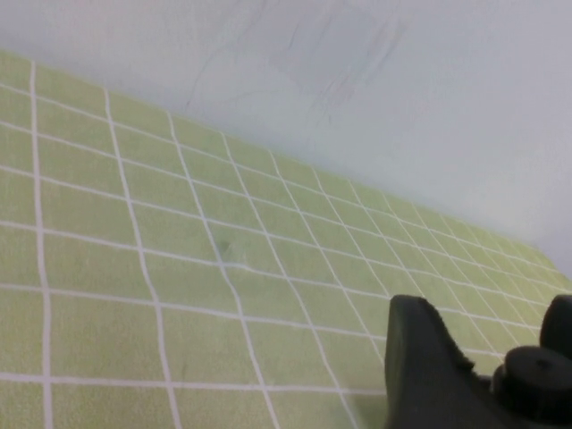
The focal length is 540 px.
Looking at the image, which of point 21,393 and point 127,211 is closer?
point 21,393

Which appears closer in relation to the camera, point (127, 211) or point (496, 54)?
point (127, 211)

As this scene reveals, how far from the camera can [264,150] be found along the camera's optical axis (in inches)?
18.56

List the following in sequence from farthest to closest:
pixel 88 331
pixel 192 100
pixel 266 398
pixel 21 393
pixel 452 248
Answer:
pixel 452 248 > pixel 192 100 > pixel 266 398 > pixel 88 331 > pixel 21 393

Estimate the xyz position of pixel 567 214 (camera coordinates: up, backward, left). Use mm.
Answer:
(10, -697, -365)

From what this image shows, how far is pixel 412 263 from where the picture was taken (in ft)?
1.502

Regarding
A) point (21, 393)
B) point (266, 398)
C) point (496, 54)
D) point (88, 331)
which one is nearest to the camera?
point (21, 393)

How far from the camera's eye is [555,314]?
0.375 feet

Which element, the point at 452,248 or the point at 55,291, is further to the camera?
the point at 452,248

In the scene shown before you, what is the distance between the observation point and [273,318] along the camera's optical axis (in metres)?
0.296

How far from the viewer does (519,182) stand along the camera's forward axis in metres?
0.627

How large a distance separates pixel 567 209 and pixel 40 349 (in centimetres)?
66.7

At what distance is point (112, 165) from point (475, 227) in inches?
18.11

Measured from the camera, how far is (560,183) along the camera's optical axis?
2.139 ft

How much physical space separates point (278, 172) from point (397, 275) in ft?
0.419

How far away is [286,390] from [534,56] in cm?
41.9

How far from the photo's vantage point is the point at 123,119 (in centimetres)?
37.8

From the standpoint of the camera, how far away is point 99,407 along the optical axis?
0.200 m

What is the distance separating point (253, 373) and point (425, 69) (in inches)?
13.33

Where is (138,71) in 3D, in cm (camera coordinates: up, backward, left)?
(11.1, -40.4, 10.5)

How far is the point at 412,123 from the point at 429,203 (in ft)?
0.381

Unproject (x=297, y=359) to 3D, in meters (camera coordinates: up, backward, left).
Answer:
(-0.072, -0.281, -0.009)

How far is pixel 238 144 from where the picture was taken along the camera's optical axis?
0.451 meters
